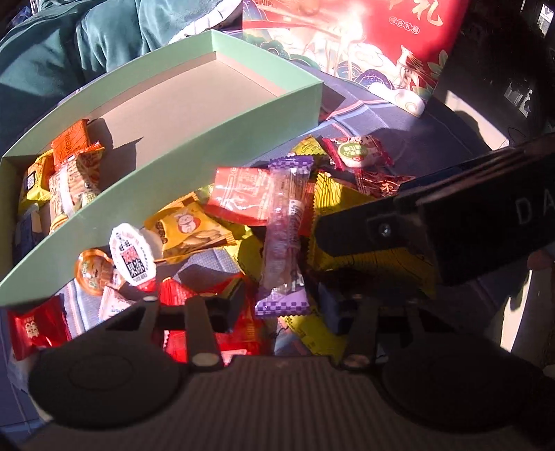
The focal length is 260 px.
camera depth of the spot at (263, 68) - 27.3 cm
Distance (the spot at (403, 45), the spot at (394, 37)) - 1.5 cm
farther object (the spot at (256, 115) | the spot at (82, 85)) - the spot at (82, 85)
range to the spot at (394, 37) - 23.1 cm
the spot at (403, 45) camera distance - 23.3 cm
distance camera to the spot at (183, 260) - 19.1 cm
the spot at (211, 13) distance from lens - 36.4 cm
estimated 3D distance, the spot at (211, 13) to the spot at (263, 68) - 26.3 cm
